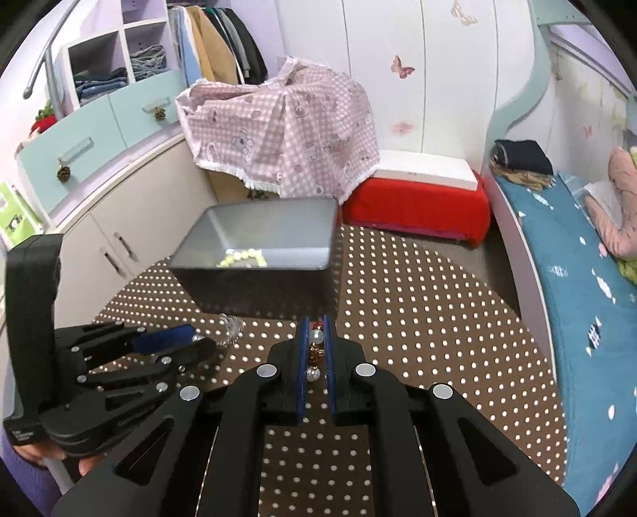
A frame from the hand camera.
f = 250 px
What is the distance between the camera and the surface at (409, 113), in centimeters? 107.8
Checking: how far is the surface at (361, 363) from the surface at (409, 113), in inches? 55.2
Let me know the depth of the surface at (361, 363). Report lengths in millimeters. 84
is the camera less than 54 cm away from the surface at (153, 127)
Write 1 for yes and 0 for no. 0
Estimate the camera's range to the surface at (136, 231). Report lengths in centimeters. 65.4
